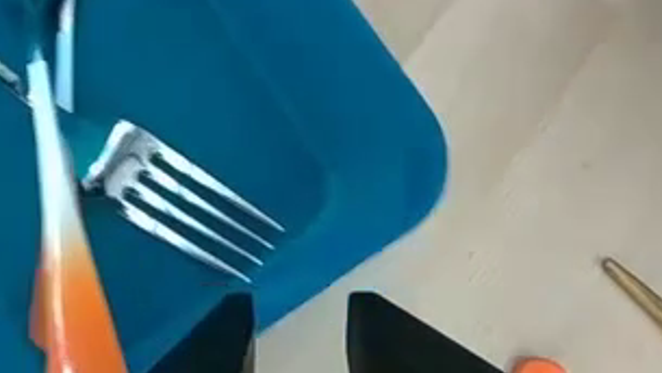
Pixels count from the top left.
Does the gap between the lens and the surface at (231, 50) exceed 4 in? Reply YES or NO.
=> YES
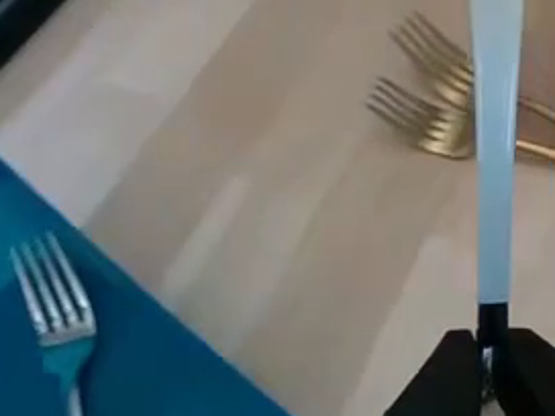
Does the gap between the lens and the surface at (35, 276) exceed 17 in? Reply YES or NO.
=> NO
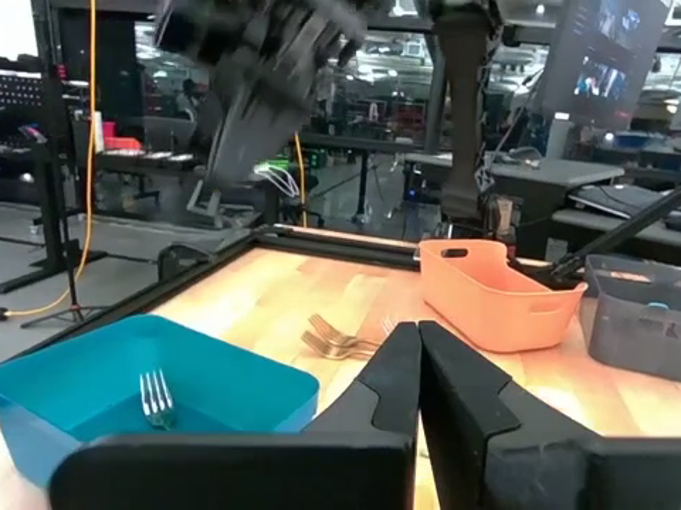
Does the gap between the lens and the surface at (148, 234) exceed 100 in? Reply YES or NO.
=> YES
